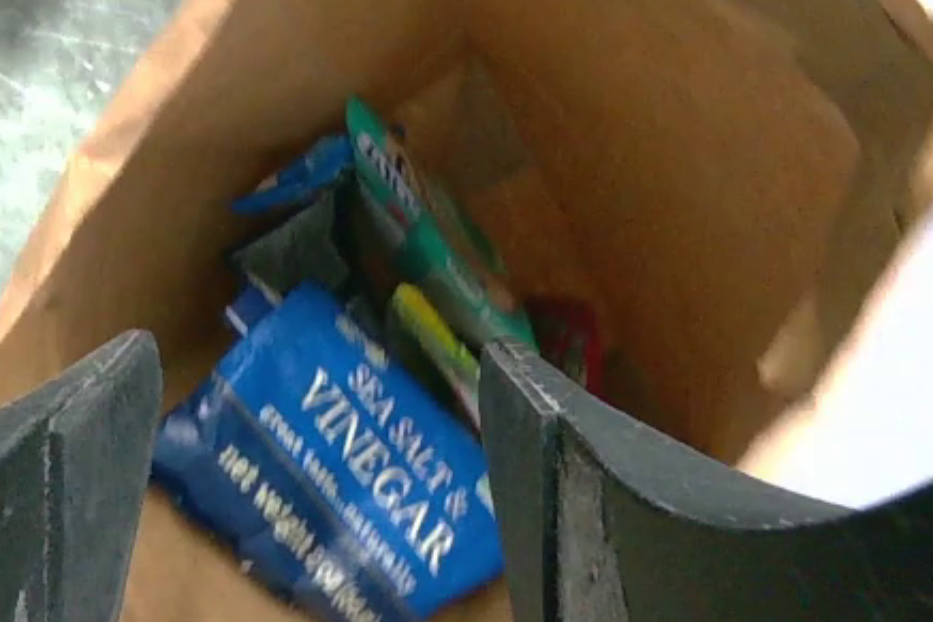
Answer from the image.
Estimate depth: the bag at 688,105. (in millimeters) The camera is 270 mm from the bag at 688,105.
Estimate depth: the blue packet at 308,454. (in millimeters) The camera is 304 mm from the blue packet at 308,454.
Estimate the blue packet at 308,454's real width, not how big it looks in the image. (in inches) About 5.1 in, judging by the image.
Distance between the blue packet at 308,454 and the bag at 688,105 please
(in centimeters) Just about 17.6 cm.
